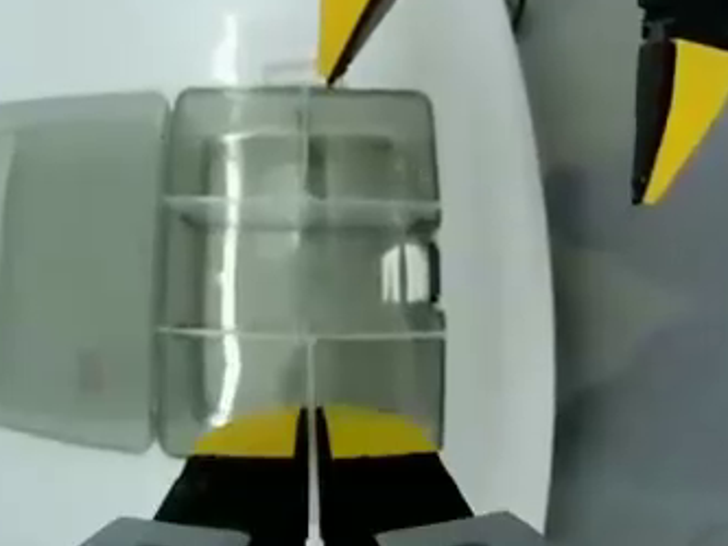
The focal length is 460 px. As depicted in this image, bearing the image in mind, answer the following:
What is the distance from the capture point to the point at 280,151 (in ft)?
0.760

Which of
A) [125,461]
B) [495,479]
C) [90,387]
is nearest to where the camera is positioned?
[90,387]

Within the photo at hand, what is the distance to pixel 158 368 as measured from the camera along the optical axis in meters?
0.174

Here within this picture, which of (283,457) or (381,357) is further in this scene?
(381,357)

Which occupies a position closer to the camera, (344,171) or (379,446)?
(379,446)

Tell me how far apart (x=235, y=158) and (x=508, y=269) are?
6.23 inches

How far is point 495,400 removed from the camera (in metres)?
0.239

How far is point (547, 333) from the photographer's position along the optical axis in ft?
0.812

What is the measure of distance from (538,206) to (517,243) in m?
0.027

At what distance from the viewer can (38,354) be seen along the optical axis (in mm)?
178

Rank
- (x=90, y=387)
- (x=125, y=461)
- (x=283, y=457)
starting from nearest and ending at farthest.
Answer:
(x=283, y=457), (x=90, y=387), (x=125, y=461)

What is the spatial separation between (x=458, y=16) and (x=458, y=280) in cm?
16.8

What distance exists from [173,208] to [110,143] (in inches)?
1.94

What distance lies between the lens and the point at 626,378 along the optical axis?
238mm

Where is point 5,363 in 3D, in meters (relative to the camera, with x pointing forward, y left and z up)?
(0.174, 0.170, -0.052)

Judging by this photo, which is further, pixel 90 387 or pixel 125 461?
pixel 125 461

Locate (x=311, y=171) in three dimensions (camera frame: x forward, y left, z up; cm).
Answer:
(23.4, 2.7, 5.2)

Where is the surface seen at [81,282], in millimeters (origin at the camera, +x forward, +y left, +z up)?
(185, 128, -8)

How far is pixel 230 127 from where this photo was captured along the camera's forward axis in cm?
21.4

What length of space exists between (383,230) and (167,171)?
0.110 meters

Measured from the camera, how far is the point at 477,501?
0.232 metres

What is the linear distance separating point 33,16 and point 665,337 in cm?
44.5

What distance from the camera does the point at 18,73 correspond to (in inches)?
8.38
